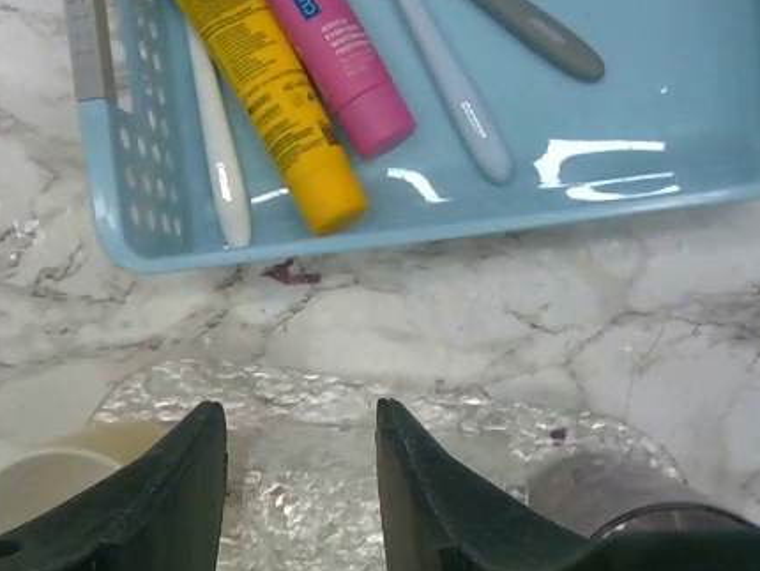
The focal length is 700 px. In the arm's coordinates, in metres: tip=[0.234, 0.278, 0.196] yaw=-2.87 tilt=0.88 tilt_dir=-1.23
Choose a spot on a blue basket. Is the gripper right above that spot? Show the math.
Blue basket: pixel (743, 89)
Where the gripper would land: (348, 372)
Error right in the picture: about 0.180 m
Error up in the picture: about 0.127 m
Picture right, in the arm's axes = (cos(yaw), sin(yaw)) = (cos(-2.87), sin(-2.87)) = (-0.963, -0.268)
Picture up, in the arm's axes = (-sin(yaw), cos(yaw)) = (0.268, -0.963)
Move = error right * picture right + error up * picture up = 0.180 * (-0.963, -0.268) + 0.127 * (0.268, -0.963) = (-0.139, -0.171) m
Target = tip + move = (0.234, 0.278) + (-0.139, -0.171) = (0.095, 0.107) m
Distance to move = sqrt((-0.139)^2 + (-0.171)^2) = 0.220 m
Lined up (within 0.02 m)? 0.220 >= 0.02, so no
